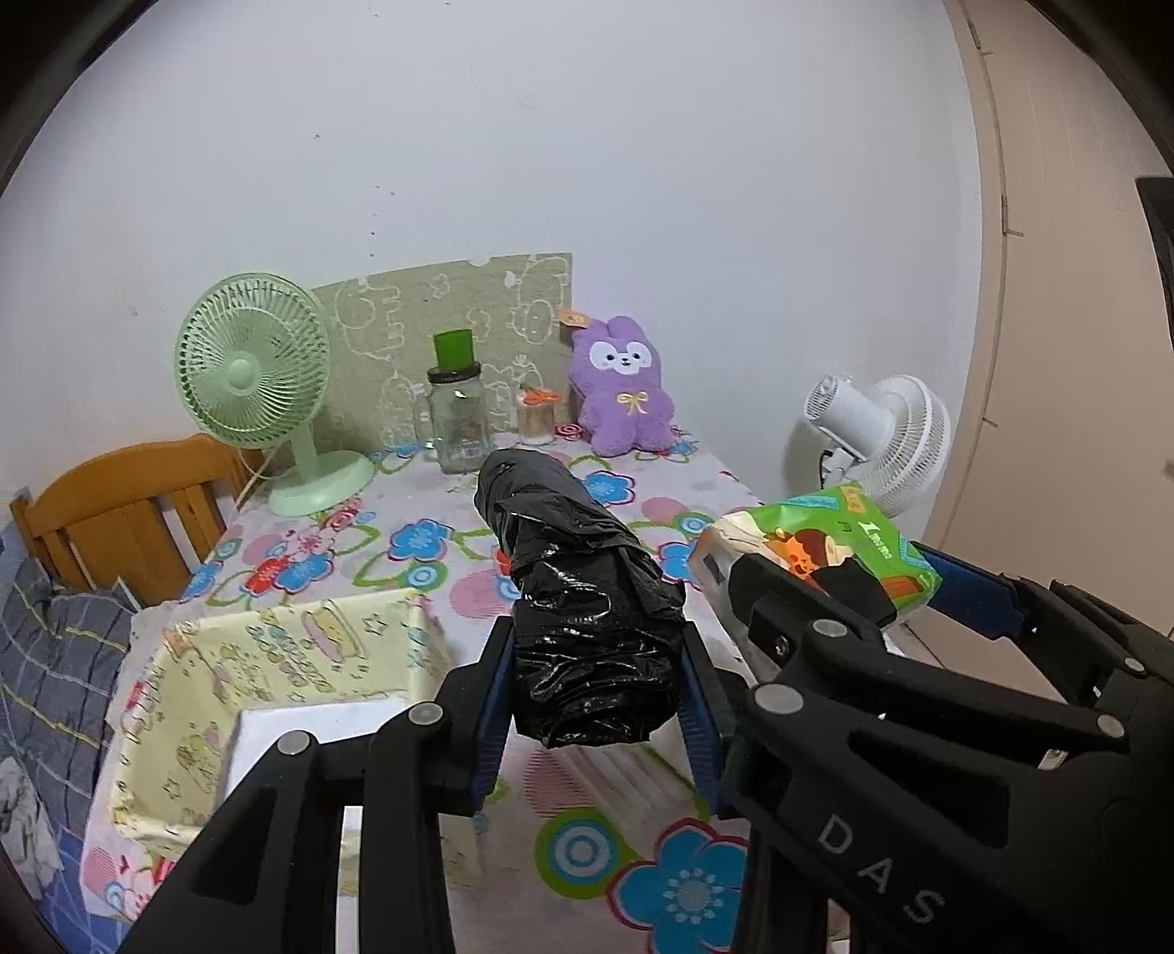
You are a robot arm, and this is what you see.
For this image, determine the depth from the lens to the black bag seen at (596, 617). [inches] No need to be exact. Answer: It's 4 in away.
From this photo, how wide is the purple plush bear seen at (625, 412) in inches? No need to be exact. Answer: 5 in
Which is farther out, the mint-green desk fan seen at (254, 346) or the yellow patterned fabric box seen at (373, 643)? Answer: The mint-green desk fan is the more distant one.
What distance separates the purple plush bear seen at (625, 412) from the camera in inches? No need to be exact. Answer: Its depth is about 24 in.
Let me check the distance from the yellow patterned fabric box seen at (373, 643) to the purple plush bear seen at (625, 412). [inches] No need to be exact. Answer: That's roughly 18 in.
